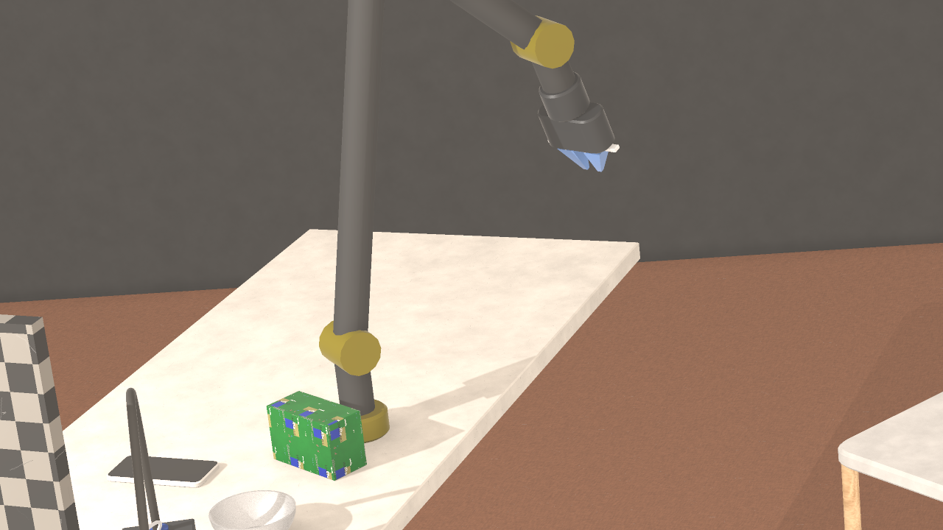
[request] depth check: pixel 295,429 beyond pixel 124,232? Answer yes or no.
[reply] No.
[request] what is distance of the phone located at 168,471 to the camera
[reply] It's roughly 11.0 feet from the lens.
[request] How far from the camera would you say the box located at 317,435 is?
[reply] That's 10.8 feet.
[request] Pixel 278,479 closer than pixel 146,2? Answer yes or no.
[reply] Yes.
